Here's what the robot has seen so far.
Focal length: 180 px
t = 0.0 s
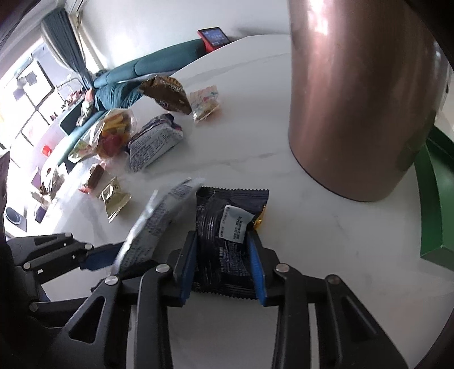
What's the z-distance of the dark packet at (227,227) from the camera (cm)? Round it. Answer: 12 cm
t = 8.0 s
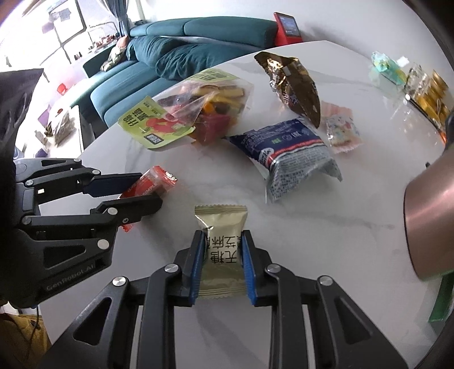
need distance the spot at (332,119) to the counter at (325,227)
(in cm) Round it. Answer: 13 cm
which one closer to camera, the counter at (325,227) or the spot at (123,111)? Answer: the counter at (325,227)
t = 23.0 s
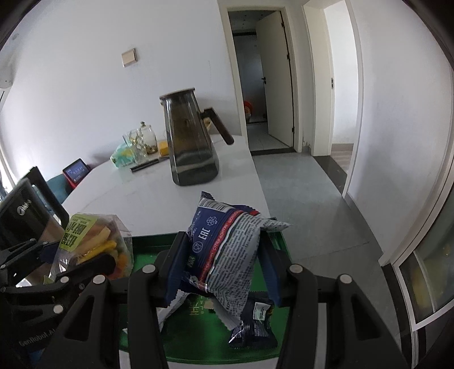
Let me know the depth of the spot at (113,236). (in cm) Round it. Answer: 12 cm
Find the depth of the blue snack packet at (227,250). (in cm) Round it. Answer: 9 cm
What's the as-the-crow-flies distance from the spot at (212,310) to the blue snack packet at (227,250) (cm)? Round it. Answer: 18 cm
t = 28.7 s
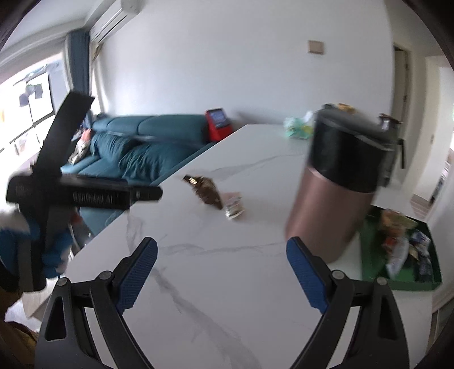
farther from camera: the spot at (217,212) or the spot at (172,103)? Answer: the spot at (172,103)
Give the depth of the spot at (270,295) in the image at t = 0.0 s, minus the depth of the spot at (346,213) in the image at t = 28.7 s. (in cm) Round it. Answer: -14 cm
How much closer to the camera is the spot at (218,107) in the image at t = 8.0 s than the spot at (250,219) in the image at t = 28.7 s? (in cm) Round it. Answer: 24 cm
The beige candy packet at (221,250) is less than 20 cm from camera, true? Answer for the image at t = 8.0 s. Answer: yes
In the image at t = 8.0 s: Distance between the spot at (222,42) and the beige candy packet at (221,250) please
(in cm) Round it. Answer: 110 cm
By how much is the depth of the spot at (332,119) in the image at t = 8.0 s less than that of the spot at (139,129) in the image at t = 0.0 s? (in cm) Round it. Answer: 11 cm
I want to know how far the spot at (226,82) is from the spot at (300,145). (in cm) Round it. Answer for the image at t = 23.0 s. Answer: 182 cm
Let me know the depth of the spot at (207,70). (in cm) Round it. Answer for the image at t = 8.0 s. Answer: 14 cm
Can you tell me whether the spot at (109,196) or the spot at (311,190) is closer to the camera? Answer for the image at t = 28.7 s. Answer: the spot at (109,196)
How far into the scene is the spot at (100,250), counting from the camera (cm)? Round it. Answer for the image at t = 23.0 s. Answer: 10 cm
